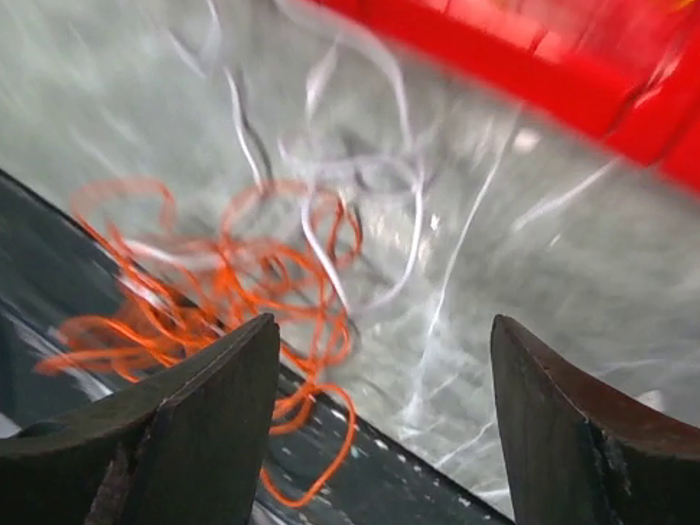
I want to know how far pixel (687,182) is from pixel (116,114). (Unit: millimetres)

243 millimeters

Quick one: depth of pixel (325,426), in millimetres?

252 millimeters

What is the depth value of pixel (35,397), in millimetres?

314 millimeters

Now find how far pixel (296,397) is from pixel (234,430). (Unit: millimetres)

147 millimeters

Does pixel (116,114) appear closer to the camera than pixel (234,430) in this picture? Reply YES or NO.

NO

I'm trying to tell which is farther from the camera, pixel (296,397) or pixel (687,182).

pixel (296,397)

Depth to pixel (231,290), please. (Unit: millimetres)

262 millimeters

